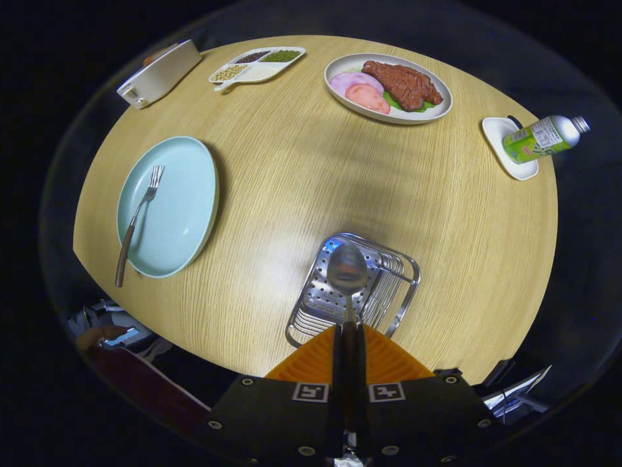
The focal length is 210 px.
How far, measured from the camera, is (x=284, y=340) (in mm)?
232

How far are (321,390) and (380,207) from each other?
22.2 cm

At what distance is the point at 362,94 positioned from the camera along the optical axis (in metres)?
0.229

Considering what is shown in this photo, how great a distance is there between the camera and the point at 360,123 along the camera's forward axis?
24.5 cm

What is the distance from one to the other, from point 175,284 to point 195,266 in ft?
0.167

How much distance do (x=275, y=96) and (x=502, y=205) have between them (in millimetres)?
396

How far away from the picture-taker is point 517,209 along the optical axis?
21.8cm

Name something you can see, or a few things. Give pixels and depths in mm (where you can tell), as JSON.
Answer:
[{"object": "fork", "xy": [127, 241]}, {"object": "spoon", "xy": [347, 269]}, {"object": "wire cutlery holder", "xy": [407, 293]}, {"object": "green bottle", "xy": [541, 137]}, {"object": "white box", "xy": [161, 72]}, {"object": "light blue plate", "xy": [179, 213], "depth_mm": 244}]

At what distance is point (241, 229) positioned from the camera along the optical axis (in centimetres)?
24.2

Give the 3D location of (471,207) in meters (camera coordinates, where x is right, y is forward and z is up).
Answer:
(0.215, 0.227, 0.044)

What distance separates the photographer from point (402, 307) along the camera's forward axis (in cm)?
22.5

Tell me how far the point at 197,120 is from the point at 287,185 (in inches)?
8.49

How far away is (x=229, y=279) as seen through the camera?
0.239 m

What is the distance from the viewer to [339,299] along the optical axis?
225mm

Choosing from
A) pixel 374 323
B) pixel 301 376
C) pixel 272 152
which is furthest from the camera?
pixel 272 152

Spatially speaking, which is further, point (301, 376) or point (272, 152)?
point (272, 152)

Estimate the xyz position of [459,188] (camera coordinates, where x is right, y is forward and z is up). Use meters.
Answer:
(0.196, 0.231, 0.074)
